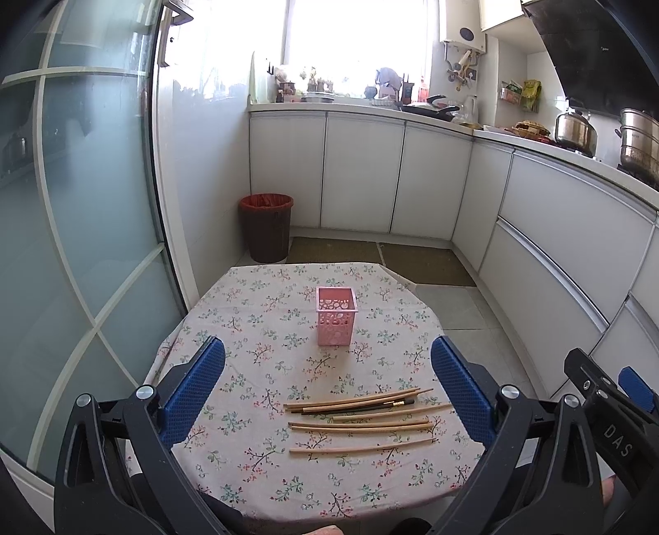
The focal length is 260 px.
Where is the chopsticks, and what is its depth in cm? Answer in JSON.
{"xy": [363, 416], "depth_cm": 37.4}
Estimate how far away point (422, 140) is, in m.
1.144
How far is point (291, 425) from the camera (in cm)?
35.6
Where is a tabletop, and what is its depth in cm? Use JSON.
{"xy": [247, 313], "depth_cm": 58.0}
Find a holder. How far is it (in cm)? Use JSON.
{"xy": [336, 315], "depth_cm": 47.0}
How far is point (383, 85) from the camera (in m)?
1.379
